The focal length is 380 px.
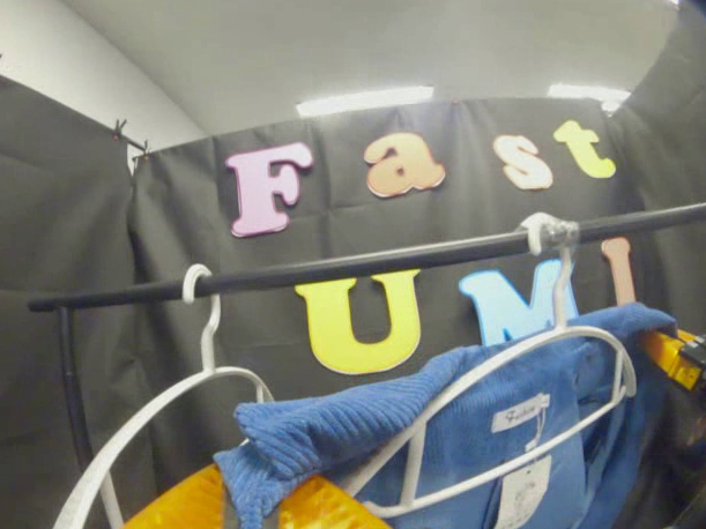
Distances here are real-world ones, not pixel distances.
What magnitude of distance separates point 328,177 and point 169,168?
0.584m

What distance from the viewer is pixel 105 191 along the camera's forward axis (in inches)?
40.00

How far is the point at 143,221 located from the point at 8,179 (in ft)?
1.600

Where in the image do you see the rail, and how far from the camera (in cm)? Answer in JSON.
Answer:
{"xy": [377, 258], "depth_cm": 27.3}

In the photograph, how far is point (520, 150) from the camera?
1.070m

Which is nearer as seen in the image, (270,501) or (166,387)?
(270,501)

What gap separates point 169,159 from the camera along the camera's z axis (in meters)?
1.184

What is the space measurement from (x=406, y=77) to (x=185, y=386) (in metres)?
2.844

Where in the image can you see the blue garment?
(515,446)

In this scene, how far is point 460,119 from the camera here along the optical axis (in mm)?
1156

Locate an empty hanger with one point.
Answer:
(113, 448)

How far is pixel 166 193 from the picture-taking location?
1130 mm

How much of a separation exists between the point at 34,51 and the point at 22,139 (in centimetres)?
82.0

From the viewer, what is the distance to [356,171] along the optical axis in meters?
1.132

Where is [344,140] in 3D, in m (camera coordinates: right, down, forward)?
(-0.007, -0.466, 1.178)

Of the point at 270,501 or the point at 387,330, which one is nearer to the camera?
the point at 270,501

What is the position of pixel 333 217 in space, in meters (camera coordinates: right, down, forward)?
(-0.054, -0.155, 1.080)

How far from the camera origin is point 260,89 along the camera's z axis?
2456 mm

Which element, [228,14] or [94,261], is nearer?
[94,261]

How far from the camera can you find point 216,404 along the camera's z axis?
0.859 metres
